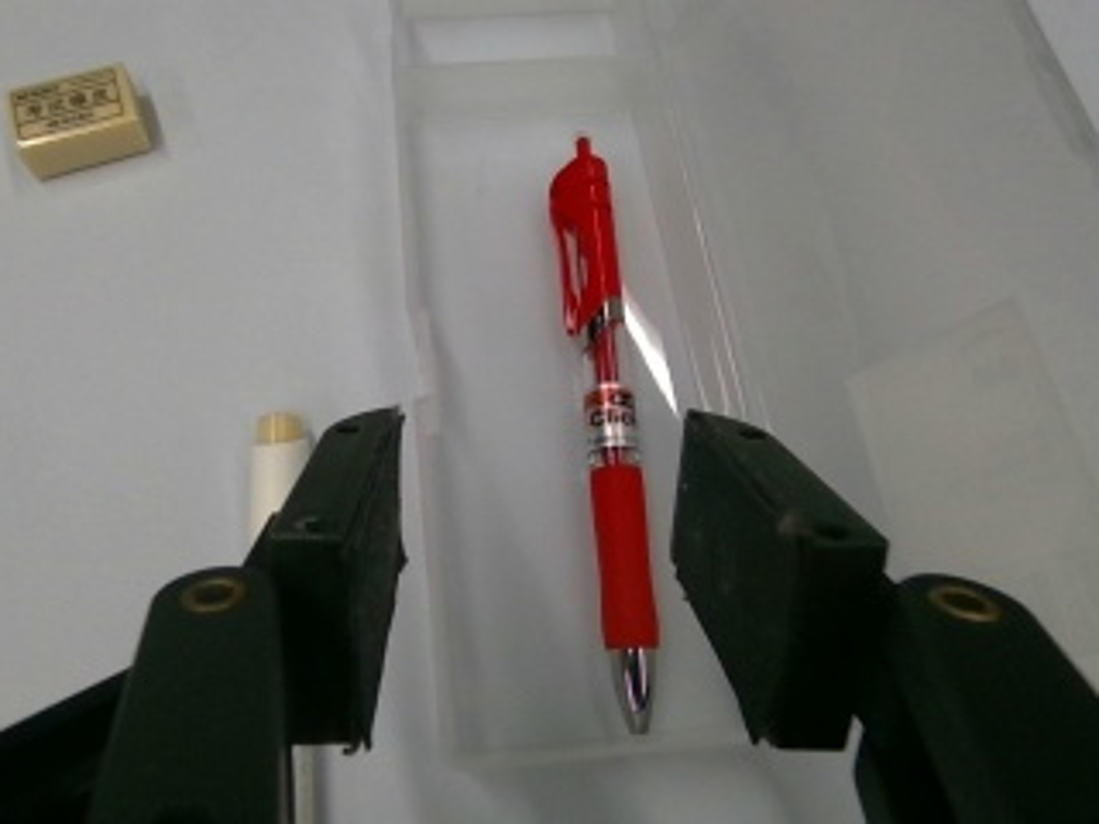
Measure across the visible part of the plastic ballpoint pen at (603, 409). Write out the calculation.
Physical size ≈ 13.8 cm
Opposite edges: (575, 160), (641, 733)
Size in the image = √((641 - 575)² + (733 - 160)²) = 577 px
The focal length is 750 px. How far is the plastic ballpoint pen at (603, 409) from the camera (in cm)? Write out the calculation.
Distance = focal length · physical size / size in the image = 750 · 13.8 / 577 = 17.9 cm
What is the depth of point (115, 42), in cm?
22.5
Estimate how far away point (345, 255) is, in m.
0.197
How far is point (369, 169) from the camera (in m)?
0.208
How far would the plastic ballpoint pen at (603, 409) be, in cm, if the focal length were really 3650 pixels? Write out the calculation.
Distance = focal length · physical size / size in the image = 3650 · 13.8 / 577 = 87.3 cm
